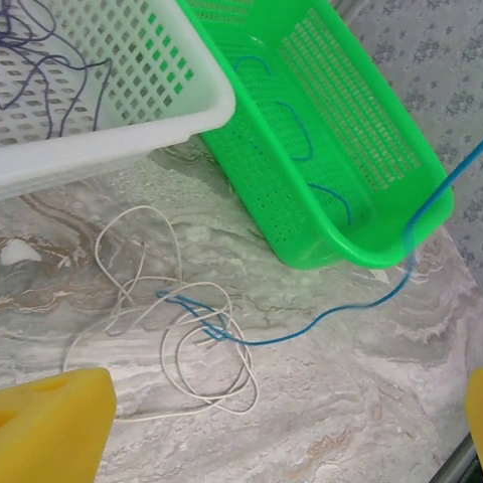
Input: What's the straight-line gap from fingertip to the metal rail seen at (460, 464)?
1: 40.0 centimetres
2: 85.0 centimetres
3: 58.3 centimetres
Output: 1
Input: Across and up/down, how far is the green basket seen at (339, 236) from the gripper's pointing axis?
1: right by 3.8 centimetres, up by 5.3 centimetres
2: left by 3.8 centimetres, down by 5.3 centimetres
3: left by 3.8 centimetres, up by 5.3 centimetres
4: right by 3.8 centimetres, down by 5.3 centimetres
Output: 4
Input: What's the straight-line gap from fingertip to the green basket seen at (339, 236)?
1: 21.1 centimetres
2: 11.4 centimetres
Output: 1
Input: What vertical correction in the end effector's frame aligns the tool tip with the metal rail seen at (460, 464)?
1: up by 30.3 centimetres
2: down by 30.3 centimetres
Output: 2
